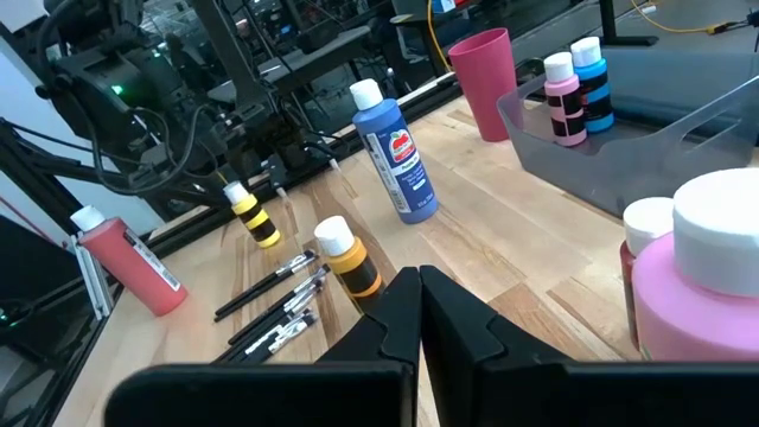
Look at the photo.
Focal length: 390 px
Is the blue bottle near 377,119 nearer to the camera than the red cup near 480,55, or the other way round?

the blue bottle

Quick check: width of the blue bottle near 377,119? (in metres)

roughly 0.045 metres

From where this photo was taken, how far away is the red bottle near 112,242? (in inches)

roughly 18.1 inches

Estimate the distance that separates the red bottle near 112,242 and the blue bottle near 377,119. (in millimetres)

roughly 355 millimetres

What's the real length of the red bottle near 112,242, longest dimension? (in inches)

roughly 6.5 inches

